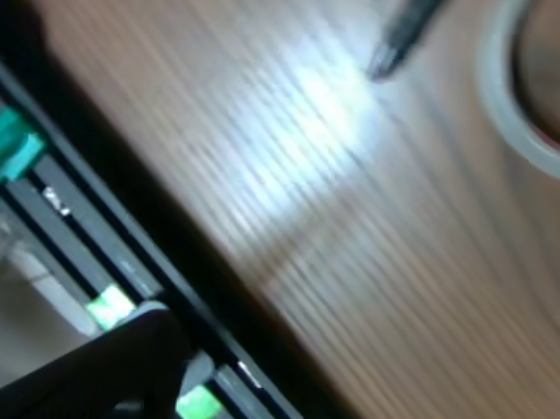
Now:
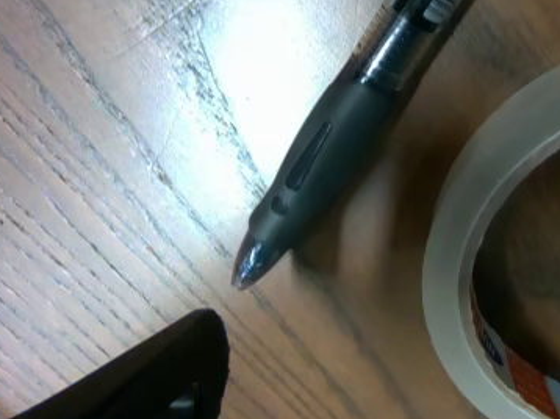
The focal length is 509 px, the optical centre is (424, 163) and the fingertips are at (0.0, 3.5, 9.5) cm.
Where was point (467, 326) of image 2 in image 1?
[501, 76]
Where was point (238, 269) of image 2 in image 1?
[371, 67]
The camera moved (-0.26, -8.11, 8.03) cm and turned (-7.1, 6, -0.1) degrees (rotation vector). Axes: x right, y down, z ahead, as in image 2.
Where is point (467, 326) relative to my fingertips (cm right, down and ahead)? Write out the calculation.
Match in image 1: (501, 76)
Lens distortion: small
With the camera's turn undone = (501, 76) rotated by (7.1, -6, 0.1) degrees = (449, 11)
Shift in y = 11 - 326 = -315 px
Pixels from centre = 11 - 163 = -152 px
Depth = (focal length · move down - pixels from centre · move ahead) / shift = (509 · (-8.11) - (-152) · 8.03) / (-315) = (-4127.99 - (-1220.56)) / (-315) = -2907.43 / (-315) = 9.2 cm
Right of the camera = (x - centre x) · depth / focal length = (467 - 424) · 9.2 / 509 = 0.8 cm
Down from the camera = (y - centre y) · depth / focal length = (326 - 163) · 9.2 / 509 = 2.9 cm
From the fingertips = (right, down, depth) - fingertips = (0.8, 2.9, 9.2) - (0.0, 3.5, 9.5) = (0.8, -0.6, -0.3) cm
Between the fingers? yes
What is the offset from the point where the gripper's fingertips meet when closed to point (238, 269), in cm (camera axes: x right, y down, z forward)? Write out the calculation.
Match in image 1: (371, 67)
Lens distortion: small
With the camera's turn undone = (371, 67) rotated by (7.1, -6, 0.1) degrees = (314, -3)
Shift in y = -3 - 269 = -272 px
Pixels from centre = -3 - 163 = -166 px
Depth = (focal length · move down - pixels from centre · move ahead) / shift = (509 · (-8.11) - (-166) · 8.03) / (-272) = (-4127.99 - (-1332.98)) / (-272) = -2795.01 / (-272) = 10.3 cm
Right of the camera = (x - centre x) · depth / focal length = (238 - 424) · 10.3 / 509 = -3.8 cm
Down from the camera = (y - centre y) · depth / focal length = (269 - 163) · 10.3 / 509 = 2.1 cm
From the fingertips = (right, down, depth) - fingertips = (-3.8, 2.1, 10.3) - (0.0, 3.5, 9.5) = (-3.8, -1.4, 0.8) cm
Between the fingers? maybe
